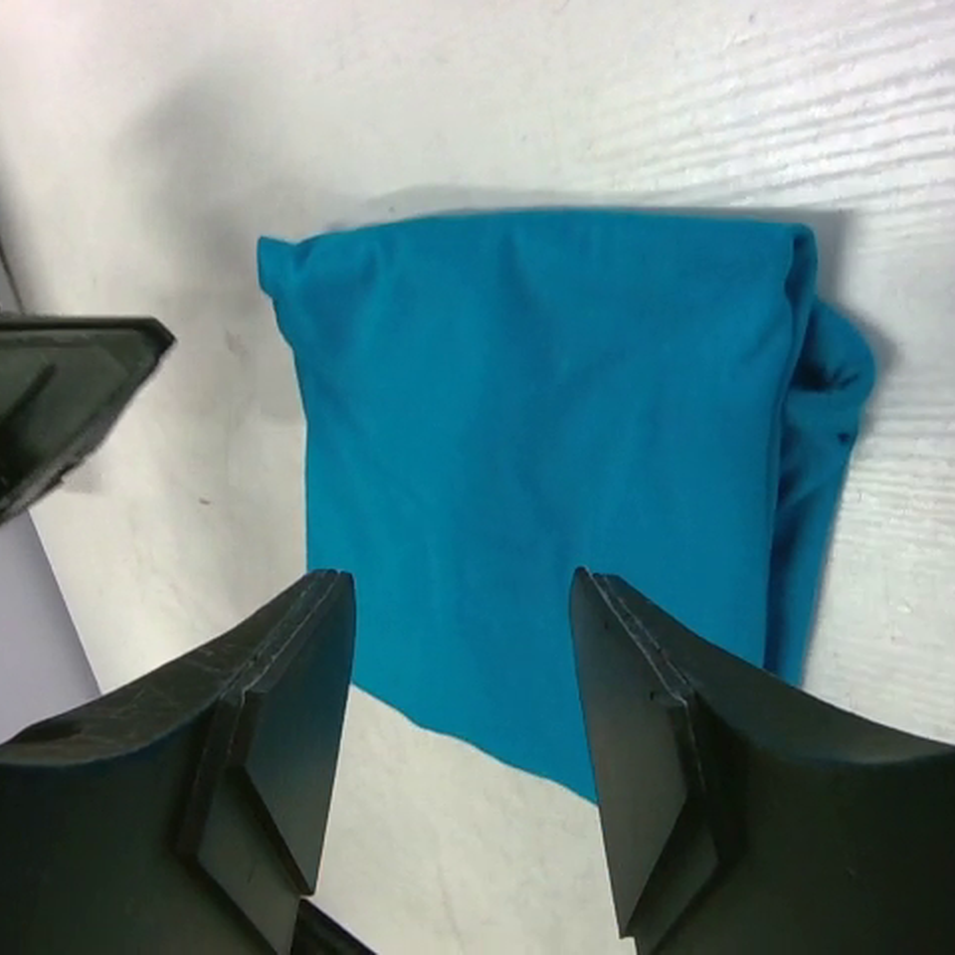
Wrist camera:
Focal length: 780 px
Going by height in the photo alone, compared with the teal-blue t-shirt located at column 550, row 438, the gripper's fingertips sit lower.
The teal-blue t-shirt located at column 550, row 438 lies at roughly 24.9 centimeters from the camera.
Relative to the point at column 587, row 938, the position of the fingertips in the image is higher.
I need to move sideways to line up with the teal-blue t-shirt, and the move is 2.8 centimeters right.
